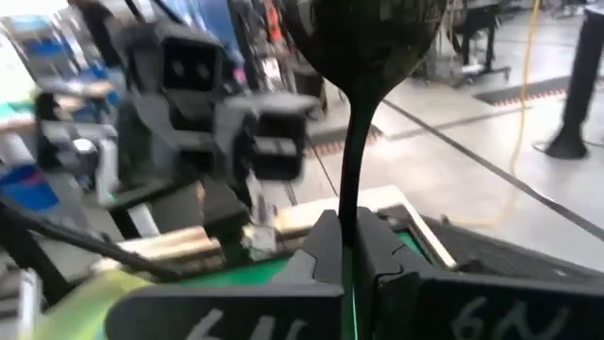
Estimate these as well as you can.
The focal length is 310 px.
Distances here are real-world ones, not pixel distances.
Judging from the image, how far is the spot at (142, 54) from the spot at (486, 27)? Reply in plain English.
It comes to 4.97 m.
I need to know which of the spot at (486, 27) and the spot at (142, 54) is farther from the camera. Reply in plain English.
That would be the spot at (486, 27).
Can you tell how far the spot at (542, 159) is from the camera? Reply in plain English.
That's 2.35 m.
